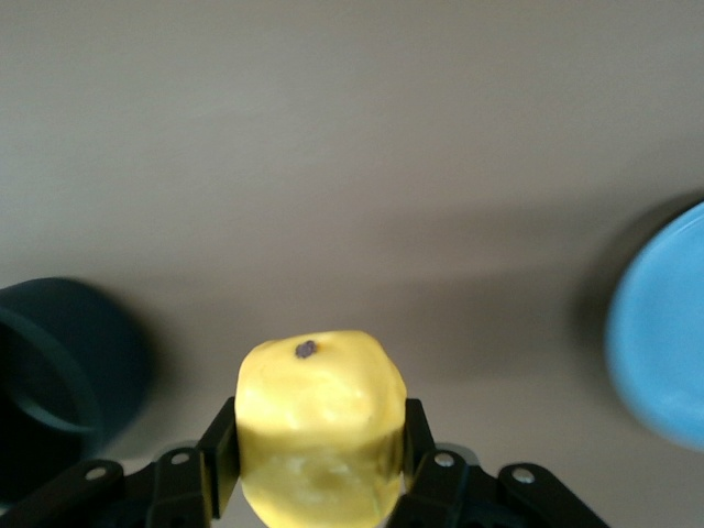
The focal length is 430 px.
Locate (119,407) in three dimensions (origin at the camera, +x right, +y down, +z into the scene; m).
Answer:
(-0.187, 0.113, 0.336)

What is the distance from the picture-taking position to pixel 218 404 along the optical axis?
376 millimetres

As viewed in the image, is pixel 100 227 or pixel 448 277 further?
pixel 100 227

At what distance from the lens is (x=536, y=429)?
34.6 cm

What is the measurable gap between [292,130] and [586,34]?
207 millimetres

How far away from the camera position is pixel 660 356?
1.020 ft

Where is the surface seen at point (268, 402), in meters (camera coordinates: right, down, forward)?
(-0.026, 0.041, 0.128)

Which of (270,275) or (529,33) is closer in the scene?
(529,33)

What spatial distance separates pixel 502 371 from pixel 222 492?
0.26 m

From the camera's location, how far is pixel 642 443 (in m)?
0.34

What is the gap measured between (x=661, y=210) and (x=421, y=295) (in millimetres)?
177

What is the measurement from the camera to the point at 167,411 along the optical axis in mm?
385

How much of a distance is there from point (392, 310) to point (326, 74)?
0.596ft

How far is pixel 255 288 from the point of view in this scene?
34.6 centimetres

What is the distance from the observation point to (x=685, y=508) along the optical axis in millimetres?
346

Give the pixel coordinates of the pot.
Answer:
[61,378]

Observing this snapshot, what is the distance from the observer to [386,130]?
0.998ft

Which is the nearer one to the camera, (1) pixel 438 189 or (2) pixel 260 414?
(2) pixel 260 414
